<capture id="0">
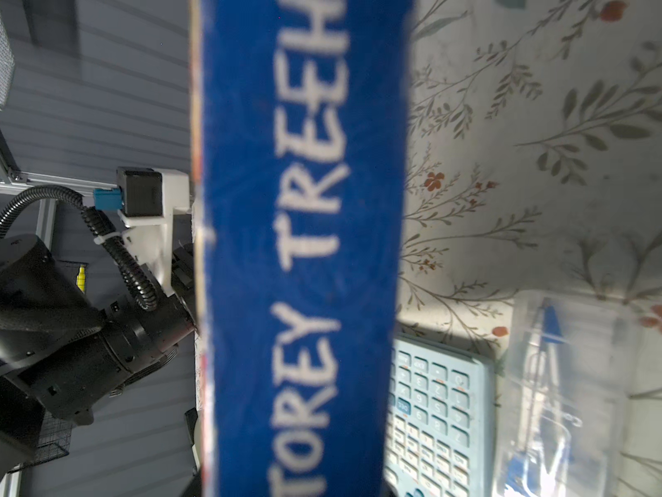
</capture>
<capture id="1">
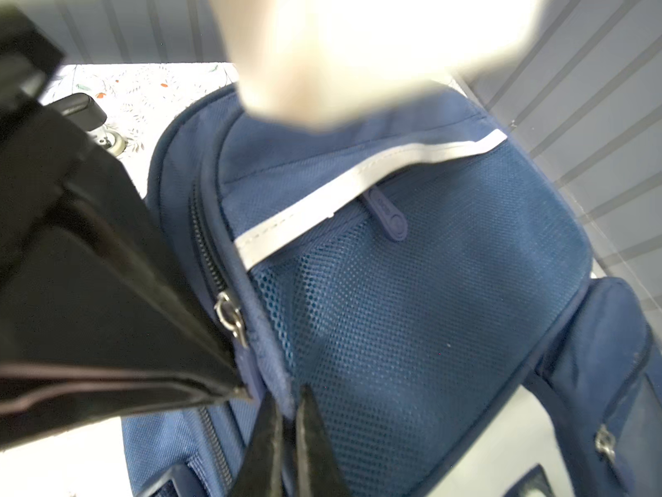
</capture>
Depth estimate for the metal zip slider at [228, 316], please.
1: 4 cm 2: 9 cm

2

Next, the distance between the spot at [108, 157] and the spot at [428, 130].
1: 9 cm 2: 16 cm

2

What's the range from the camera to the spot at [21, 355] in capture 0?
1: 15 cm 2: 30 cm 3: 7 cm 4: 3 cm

1

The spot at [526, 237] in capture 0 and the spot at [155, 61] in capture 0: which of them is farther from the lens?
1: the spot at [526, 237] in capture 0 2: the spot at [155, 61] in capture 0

2

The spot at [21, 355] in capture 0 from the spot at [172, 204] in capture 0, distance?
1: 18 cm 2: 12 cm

2

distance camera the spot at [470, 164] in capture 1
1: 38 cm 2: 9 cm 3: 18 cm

3

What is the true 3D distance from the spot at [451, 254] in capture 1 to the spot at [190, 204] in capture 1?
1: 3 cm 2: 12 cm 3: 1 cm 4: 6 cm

2

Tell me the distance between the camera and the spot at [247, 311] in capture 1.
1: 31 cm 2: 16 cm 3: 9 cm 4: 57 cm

3

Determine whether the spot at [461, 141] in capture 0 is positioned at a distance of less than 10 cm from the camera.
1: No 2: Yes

1

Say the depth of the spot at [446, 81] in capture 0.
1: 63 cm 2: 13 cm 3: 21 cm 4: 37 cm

3

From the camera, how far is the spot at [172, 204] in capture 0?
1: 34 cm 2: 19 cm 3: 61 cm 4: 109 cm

2

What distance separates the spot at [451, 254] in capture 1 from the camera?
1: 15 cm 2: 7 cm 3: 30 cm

1

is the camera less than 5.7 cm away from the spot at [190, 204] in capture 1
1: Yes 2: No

2

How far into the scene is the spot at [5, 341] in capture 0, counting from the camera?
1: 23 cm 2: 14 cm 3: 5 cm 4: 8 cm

2

